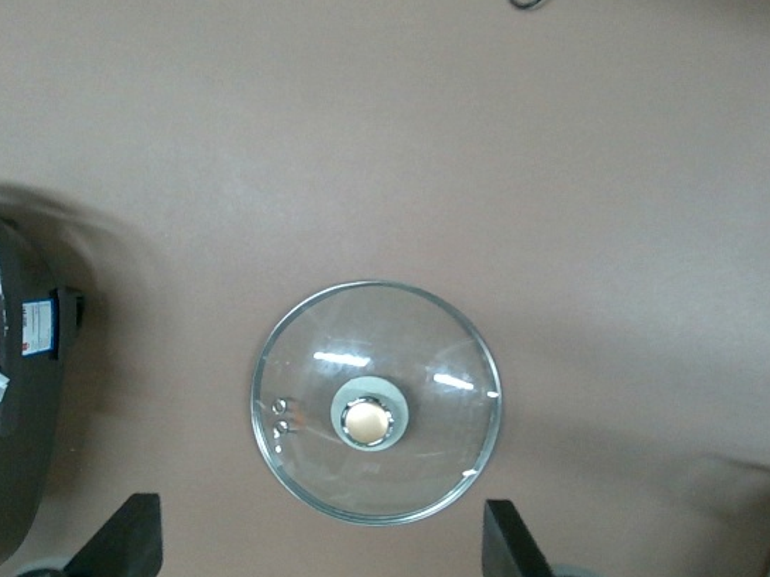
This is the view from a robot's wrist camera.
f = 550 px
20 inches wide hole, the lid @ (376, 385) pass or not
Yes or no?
yes

